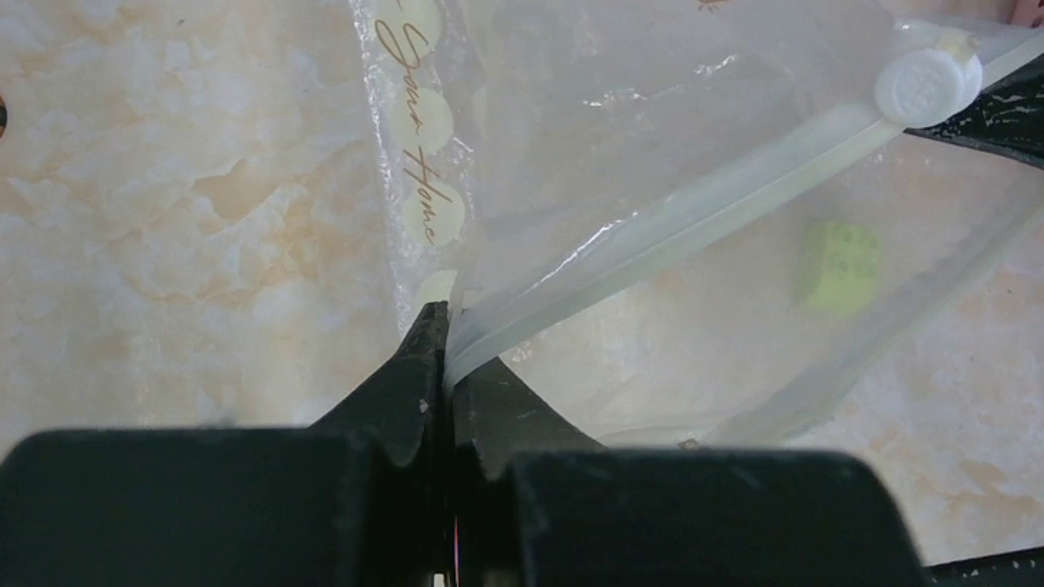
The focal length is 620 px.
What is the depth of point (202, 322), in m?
0.312
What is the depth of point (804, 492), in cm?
3.2
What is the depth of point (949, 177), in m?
0.365
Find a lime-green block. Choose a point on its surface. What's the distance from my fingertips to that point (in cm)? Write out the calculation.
Where the fingertips would meet: pixel (448, 325), depth ≈ 14.9 cm
Lime-green block: pixel (840, 283), depth ≈ 32.9 cm
Forward = object depth - fingertip depth = 32.9 - 14.9 = 18.0 cm
Right of the fingertips ≈ 21.1 cm
Down from the fingertips ≈ 0.2 cm
Straight-line distance = sqrt(forward^2 + right^2 + down^2) = sqrt(18.0^2 + 21.1^2 + 0.2^2) = 27.7 cm
